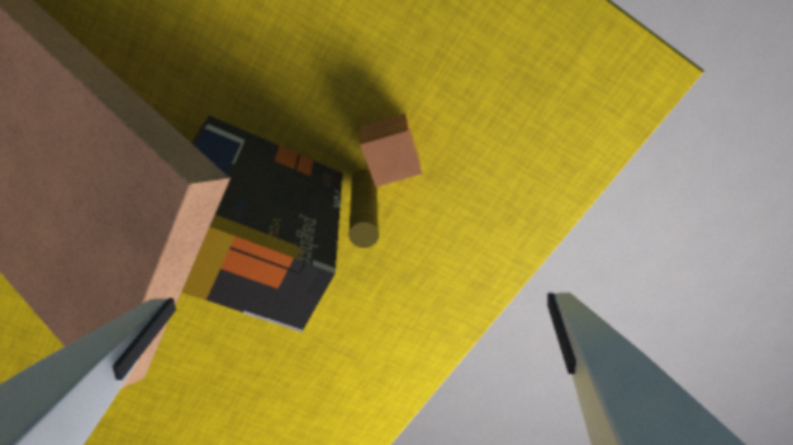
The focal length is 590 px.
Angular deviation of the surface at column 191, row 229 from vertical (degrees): 38 deg
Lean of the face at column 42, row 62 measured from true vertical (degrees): 52 deg
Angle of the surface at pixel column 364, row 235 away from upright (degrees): 90 deg
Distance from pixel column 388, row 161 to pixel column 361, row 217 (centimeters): 4 centimeters
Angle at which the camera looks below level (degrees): 59 deg
